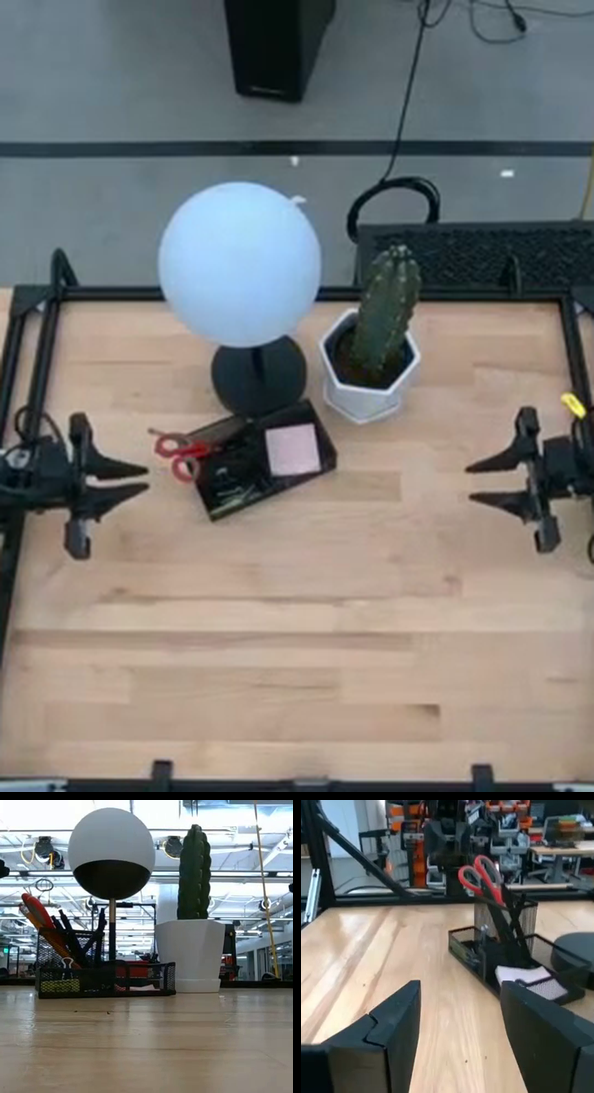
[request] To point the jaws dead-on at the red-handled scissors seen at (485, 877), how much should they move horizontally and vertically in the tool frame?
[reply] 7.3 centimeters to the right; 0.4 centimeters up
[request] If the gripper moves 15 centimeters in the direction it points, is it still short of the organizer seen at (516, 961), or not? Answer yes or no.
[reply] yes
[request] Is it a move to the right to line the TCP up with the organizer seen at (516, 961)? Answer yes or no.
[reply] yes
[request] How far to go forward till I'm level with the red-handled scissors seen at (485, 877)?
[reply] 36.1 centimeters
